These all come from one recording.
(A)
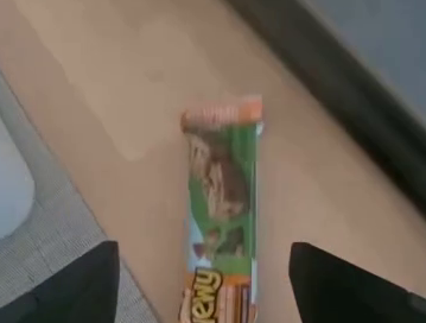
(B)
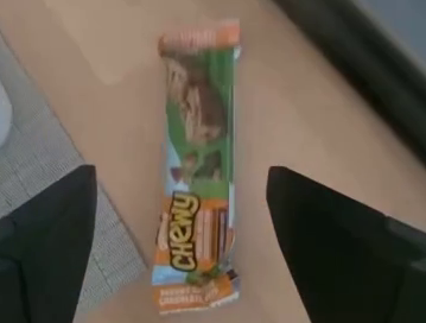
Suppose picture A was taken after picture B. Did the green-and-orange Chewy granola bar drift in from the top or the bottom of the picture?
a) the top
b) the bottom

a)

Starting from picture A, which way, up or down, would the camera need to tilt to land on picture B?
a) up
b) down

b)

